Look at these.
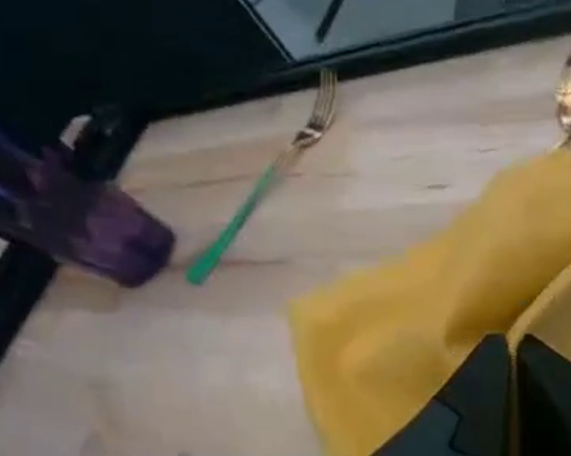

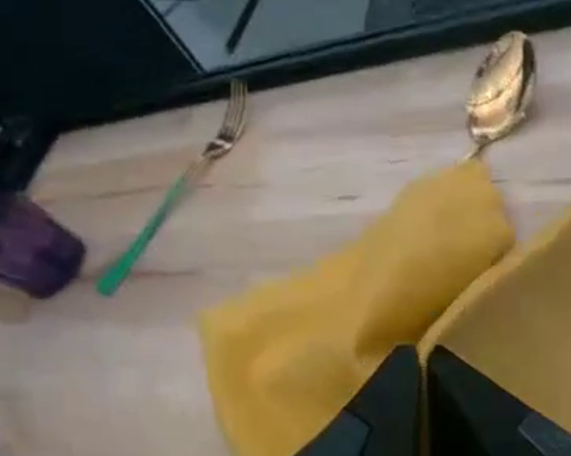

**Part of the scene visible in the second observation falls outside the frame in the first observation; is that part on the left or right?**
Right

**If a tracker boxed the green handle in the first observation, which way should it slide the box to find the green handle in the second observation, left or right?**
Left

